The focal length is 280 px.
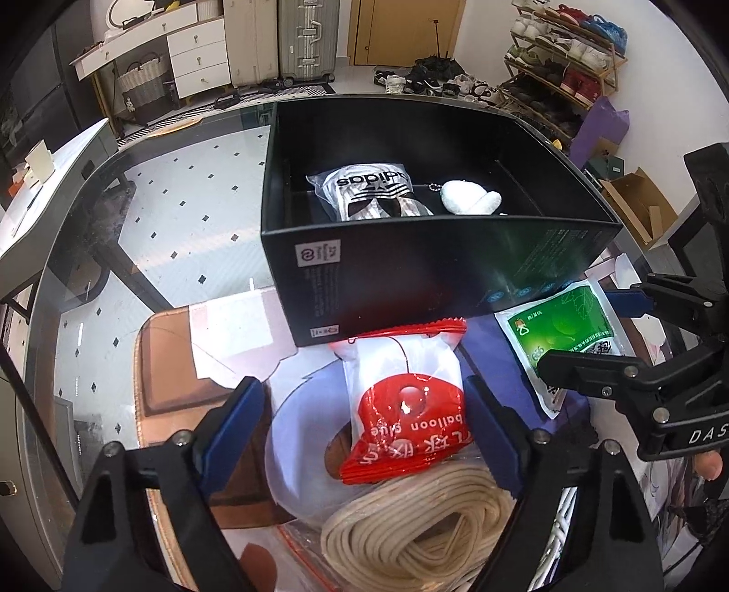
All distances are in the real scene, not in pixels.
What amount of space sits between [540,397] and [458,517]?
0.076 m

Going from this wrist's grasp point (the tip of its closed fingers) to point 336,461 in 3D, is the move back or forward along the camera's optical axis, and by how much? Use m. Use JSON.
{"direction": "back", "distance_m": 0.022}

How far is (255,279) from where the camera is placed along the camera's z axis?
157mm

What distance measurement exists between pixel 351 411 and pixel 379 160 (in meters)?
0.160

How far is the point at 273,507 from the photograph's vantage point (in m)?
0.094

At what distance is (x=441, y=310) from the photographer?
0.131 m

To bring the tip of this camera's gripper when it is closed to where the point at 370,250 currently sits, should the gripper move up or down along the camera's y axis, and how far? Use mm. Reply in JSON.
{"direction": "up", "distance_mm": 51}

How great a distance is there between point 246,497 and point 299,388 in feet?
0.195

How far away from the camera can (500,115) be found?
15.5 centimetres

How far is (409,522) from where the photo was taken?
0.083 m

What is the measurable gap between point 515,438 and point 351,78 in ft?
6.734

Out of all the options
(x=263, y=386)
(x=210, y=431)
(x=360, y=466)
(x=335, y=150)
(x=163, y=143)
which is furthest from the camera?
(x=163, y=143)

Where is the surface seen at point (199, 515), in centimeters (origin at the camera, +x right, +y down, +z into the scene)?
(-3.6, 4.7, 4.0)

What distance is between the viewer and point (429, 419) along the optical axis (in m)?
0.100

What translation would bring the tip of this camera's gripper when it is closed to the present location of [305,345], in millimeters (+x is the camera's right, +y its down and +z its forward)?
(-27, -14, 1)

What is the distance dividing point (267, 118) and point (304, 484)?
1.225 feet

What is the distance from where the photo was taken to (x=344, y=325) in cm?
12.2

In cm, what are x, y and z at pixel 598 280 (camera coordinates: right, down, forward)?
(20.8, -2.0, 18.2)

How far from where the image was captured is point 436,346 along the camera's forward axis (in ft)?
0.385

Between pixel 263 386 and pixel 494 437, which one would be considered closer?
pixel 494 437

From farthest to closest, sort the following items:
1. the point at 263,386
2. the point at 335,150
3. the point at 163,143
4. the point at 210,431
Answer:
the point at 163,143
the point at 335,150
the point at 263,386
the point at 210,431

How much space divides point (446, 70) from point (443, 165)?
2.171 metres

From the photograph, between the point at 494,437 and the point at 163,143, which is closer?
the point at 494,437

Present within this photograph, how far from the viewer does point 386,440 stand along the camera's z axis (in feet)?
0.309

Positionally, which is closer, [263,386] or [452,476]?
[452,476]

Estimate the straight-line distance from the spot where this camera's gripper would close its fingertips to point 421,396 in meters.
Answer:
0.034

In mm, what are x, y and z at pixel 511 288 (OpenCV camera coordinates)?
(76, -7, 129)
